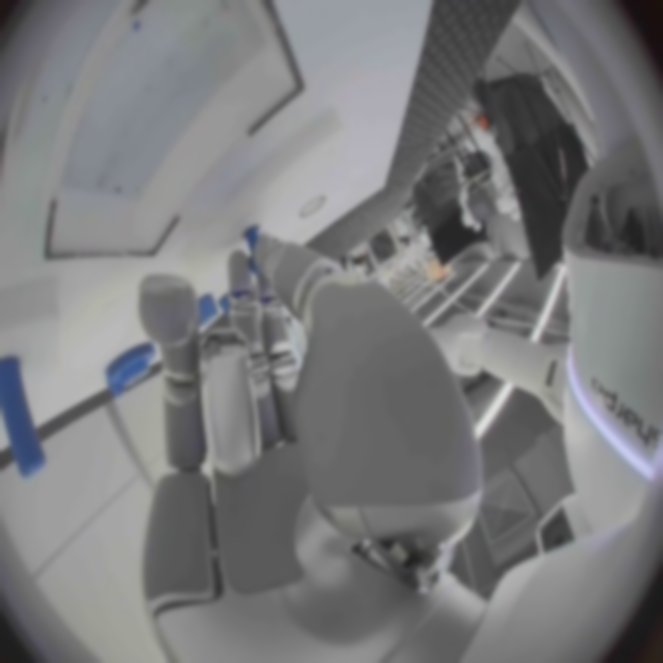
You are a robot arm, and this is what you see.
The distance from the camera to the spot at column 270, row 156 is 6.9 cm.
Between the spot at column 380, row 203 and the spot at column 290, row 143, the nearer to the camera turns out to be the spot at column 290, row 143.
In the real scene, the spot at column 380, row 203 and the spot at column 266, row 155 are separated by 27.4 cm, point to point.
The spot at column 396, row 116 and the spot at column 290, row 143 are 7.9 cm apart.
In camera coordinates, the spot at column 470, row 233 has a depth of 282.4 cm.
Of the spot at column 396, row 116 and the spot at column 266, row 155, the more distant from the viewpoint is the spot at column 396, row 116.
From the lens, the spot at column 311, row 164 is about 9.5 cm away.
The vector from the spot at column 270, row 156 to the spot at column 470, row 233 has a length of 386.0 cm.
